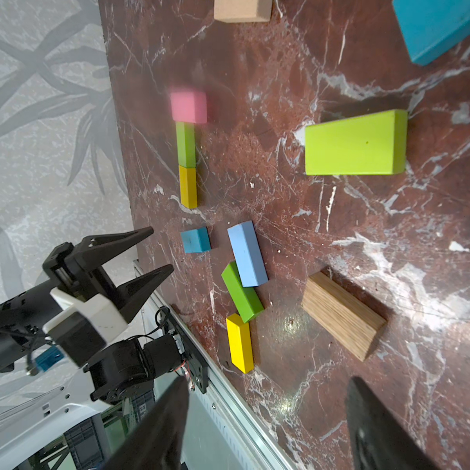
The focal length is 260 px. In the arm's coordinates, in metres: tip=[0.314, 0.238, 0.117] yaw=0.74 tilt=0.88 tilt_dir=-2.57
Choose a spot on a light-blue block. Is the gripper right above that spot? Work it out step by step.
Light-blue block: pixel (241, 234)
Going straight down, the gripper lands at: (405, 285)
Error right in the image ~ -0.151 m
Error up in the image ~ -0.005 m, ignoring height (the point only appears above the landing spot because of the viewpoint)
Image right, in the arm's axes = (cos(yaw), sin(yaw)) = (cos(0.74), sin(0.74)) = (0.738, 0.674)
Image up, in the arm's axes = (-sin(yaw), cos(yaw)) = (-0.674, 0.738)
Move = error right * image right + error up * image up = -0.151 * (0.738, 0.674) + (-0.005) * (-0.674, 0.738) = (-0.108, -0.105) m
New position = tip + move = (0.314, 0.238) + (-0.108, -0.105) = (0.206, 0.133) m
Length of the move = sqrt((-0.108)**2 + (-0.105)**2) = 0.151 m
Lined up (within 0.02 m)? 0.151 >= 0.02, so no
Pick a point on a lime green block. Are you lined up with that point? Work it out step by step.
Lime green block: pixel (357, 145)
Going straight down, the gripper lands at: (405, 285)
Error right in the image ~ -0.034 m
Error up in the image ~ 0.076 m
Image right, in the arm's axes = (cos(yaw), sin(yaw)) = (cos(0.74), sin(0.74)) = (0.738, 0.674)
Image up, in the arm's axes = (-sin(yaw), cos(yaw)) = (-0.674, 0.738)
Move = error right * image right + error up * image up = -0.034 * (0.738, 0.674) + 0.076 * (-0.674, 0.738) = (-0.076, 0.033) m
New position = tip + move = (0.314, 0.238) + (-0.076, 0.033) = (0.238, 0.271) m
Length of the move = sqrt((-0.076)**2 + 0.033**2) = 0.083 m
Lined up (within 0.02 m)? 0.083 >= 0.02, so no
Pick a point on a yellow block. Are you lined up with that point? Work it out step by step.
Yellow block: pixel (239, 333)
Going straight down, the gripper lands at: (405, 285)
Error right in the image ~ -0.164 m
Error up in the image ~ -0.125 m
Image right, in the arm's axes = (cos(yaw), sin(yaw)) = (cos(0.74), sin(0.74)) = (0.738, 0.674)
Image up, in the arm's axes = (-sin(yaw), cos(yaw)) = (-0.674, 0.738)
Move = error right * image right + error up * image up = -0.164 * (0.738, 0.674) + (-0.125) * (-0.674, 0.738) = (-0.037, -0.203) m
New position = tip + move = (0.314, 0.238) + (-0.037, -0.203) = (0.277, 0.035) m
Length of the move = sqrt((-0.037)**2 + (-0.203)**2) = 0.206 m
Lined up (within 0.02 m)? 0.206 >= 0.02, so no
